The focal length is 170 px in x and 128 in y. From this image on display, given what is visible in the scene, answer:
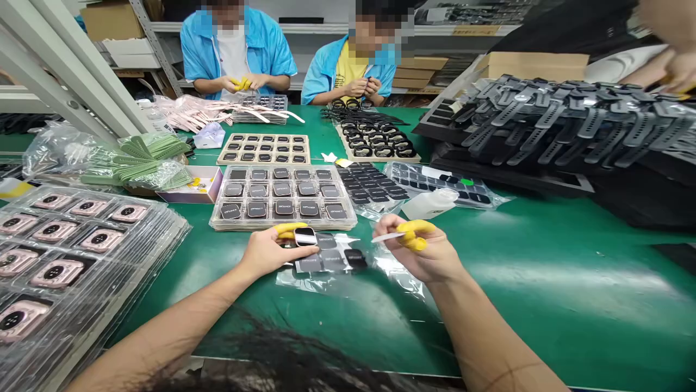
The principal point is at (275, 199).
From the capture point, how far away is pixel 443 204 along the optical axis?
35.6cm

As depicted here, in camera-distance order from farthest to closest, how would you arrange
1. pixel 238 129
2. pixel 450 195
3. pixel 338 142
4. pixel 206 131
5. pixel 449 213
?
1. pixel 238 129
2. pixel 338 142
3. pixel 206 131
4. pixel 449 213
5. pixel 450 195

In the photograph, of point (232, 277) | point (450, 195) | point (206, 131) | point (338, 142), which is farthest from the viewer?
point (338, 142)

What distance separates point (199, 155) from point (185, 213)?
0.983ft

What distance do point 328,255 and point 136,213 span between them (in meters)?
0.333

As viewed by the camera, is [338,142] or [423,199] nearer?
[423,199]

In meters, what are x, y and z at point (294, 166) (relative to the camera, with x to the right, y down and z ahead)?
(0.051, -0.118, 0.472)

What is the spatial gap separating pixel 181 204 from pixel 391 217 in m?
0.440

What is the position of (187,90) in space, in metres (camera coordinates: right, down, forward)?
(-0.892, -1.449, 1.749)

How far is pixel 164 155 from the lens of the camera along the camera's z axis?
438 millimetres

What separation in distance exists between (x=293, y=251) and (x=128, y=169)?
15.69 inches

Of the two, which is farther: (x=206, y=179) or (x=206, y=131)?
(x=206, y=131)

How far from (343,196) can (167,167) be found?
1.360 ft

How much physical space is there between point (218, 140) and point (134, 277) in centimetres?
56.4

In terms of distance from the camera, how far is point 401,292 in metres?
0.311

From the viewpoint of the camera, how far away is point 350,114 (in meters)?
0.783

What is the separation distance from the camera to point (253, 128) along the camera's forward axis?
2.430 ft

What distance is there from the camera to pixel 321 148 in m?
0.617

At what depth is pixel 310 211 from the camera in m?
0.372

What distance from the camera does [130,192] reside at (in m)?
0.468

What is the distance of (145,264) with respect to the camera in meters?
0.284

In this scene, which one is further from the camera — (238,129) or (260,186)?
(238,129)

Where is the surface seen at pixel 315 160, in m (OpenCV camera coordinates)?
(0.131, -0.171, 0.572)
